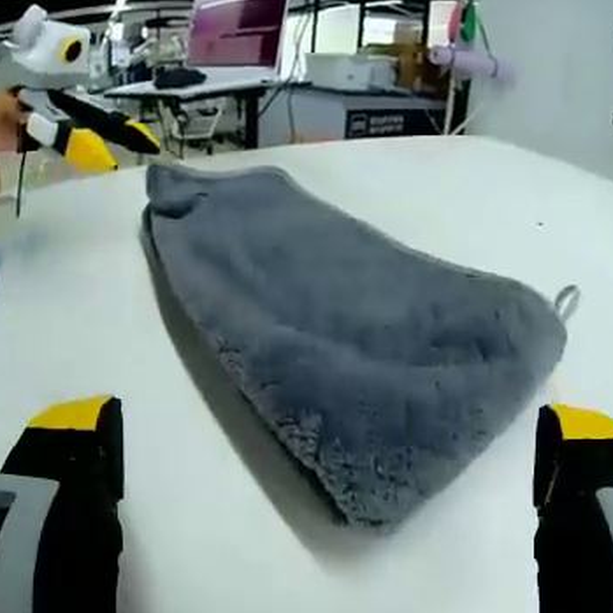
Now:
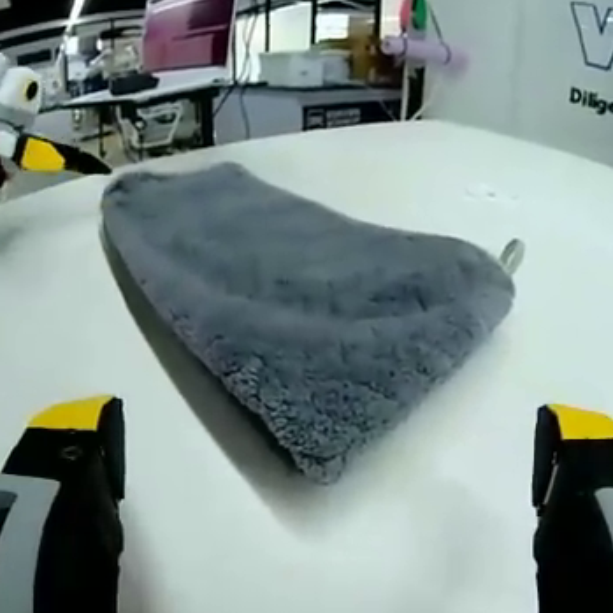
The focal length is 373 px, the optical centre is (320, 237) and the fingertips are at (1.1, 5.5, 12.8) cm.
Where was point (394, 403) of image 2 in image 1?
[453, 467]
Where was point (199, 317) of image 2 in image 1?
[249, 351]
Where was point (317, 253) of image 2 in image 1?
[373, 288]
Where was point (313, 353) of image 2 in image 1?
[376, 412]
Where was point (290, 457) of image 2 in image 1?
[344, 518]
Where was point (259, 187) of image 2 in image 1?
[306, 200]
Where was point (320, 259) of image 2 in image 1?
[376, 294]
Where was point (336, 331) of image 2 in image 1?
[399, 385]
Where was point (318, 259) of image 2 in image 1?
[375, 294]
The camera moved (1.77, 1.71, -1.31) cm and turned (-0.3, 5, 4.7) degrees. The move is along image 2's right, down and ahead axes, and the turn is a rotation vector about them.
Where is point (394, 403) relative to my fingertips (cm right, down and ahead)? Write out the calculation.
Same point in image 1: (453, 467)
Lens distortion: too large to triangulate
Estimated depth ≈ 12.9 cm
Right of the camera ≈ 2.8 cm
Down from the camera ≈ 6.3 cm
From the fingertips = (right, down, depth) - fingertips = (2.8, 6.3, 12.9) - (1.1, 5.5, 12.8) = (1.7, 0.8, 0.1) cm
Between the fingers? yes
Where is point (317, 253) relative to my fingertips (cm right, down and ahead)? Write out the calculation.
Same point in image 1: (373, 288)
Lens distortion: small
Without the rotation = (373, 288) rotated by (0.3, -5, -4.7) degrees = (344, 282)
Disparity in y = 282 - 253 = 29 px
Pixels from centre = 282 - 237 = 45 px
Depth = (focal length × move down - pixels from centre × move ahead) / disparity = (373 × 1.71 - 45 × (-1.31)) / 29 = (637.83 - (-58.95)) / 29 = 696.78 / 29 = 24.0 cm
Right of the camera = (x - centre x) × depth / focal length = (317 - 320) × 24.0 / 373 = -0.2 cm
Down from the camera = (y - centre y) × depth / focal length = (253 - 237) × 24.0 / 373 = 1.0 cm
From the fingertips = (right, down, depth) - fingertips = (-0.2, 1.0, 24.0) - (1.1, 5.5, 12.8) = (-1.3, -4.5, 11.2) cm
Between the fingers? no
